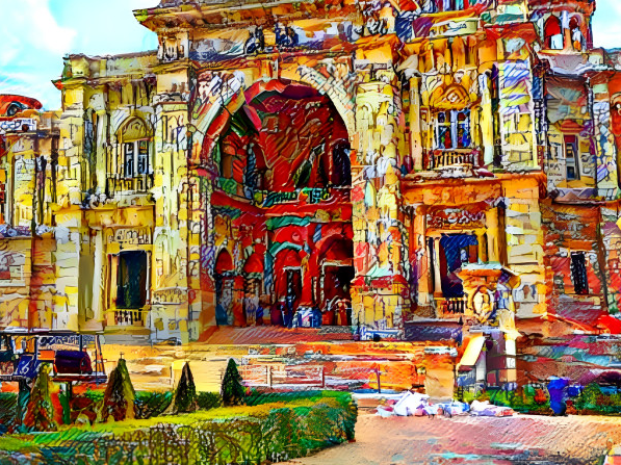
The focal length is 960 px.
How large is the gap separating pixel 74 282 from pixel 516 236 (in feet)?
49.4

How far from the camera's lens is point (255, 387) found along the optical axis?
771 inches

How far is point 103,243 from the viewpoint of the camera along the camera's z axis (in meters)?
33.7

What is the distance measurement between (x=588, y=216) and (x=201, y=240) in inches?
499

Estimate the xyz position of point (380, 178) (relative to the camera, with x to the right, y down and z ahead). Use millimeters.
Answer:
(2129, -1674, 29502)

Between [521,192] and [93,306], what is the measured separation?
1497 cm

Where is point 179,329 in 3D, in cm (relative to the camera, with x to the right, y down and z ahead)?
(-406, 297, 2994)

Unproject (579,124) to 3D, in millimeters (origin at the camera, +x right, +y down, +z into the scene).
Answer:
(9088, -3673, 32564)

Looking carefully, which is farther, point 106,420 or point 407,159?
point 407,159

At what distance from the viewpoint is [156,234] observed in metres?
31.1

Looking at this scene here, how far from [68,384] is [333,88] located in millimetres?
18318

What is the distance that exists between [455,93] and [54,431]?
79.0 ft

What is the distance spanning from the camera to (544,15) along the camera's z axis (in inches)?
1598

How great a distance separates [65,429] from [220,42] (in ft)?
77.6

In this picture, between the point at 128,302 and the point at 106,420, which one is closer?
the point at 106,420

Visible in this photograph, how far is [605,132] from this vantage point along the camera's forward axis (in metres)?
32.0

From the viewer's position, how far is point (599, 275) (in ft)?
103

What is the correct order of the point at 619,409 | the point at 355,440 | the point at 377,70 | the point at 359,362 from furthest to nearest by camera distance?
the point at 377,70 > the point at 359,362 > the point at 619,409 > the point at 355,440

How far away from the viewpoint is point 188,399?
1325 cm

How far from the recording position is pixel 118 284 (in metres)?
33.8

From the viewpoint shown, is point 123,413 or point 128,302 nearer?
point 123,413

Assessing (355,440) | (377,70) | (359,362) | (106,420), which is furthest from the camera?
(377,70)

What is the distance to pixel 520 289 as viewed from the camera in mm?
29003
